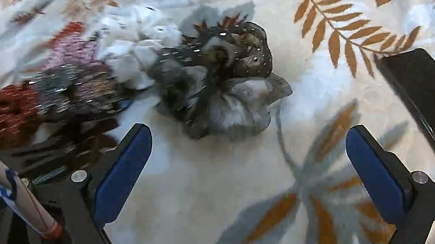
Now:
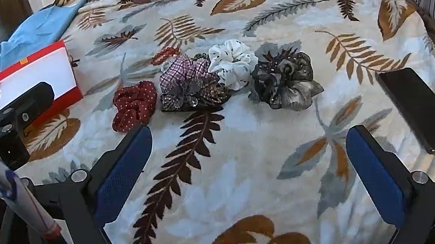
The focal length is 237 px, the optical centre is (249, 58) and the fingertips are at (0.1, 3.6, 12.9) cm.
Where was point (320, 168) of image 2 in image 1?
out of view
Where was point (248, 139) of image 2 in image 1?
[153, 192]
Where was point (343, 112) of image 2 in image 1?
[328, 134]
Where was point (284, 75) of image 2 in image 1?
[214, 68]
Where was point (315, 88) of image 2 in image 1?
[275, 90]
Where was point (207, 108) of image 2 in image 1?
[93, 121]
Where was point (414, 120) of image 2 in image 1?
out of view
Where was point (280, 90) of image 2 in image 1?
[204, 102]
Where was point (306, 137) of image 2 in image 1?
[258, 190]
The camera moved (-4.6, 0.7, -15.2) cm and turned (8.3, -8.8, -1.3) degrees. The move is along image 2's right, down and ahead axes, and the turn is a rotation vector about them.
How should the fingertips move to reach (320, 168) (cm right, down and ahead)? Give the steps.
Match in image 1: out of view, so can't triangulate
Depth by eye ~ 23.4 cm
Right of the camera ~ 7.9 cm
Down from the camera ~ 12.2 cm
From the fingertips = (right, down, depth) - fingertips = (7.9, 12.2, 23.4) - (0.1, 3.6, 12.9) = (7.8, 8.6, 10.5) cm
Would the fingertips close on that exact spot? no
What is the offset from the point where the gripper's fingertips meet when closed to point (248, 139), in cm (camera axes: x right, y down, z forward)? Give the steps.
Match in image 1: (153, 192)
Lens distortion: too large to triangulate
Depth by eye ~ 27.7 cm
Right of the camera ~ -0.1 cm
Down from the camera ~ 9.9 cm
From the fingertips = (right, down, depth) - fingertips = (-0.1, 9.9, 27.7) - (0.1, 3.6, 12.9) = (-0.2, 6.3, 14.8) cm
Would the fingertips close on that exact spot? no
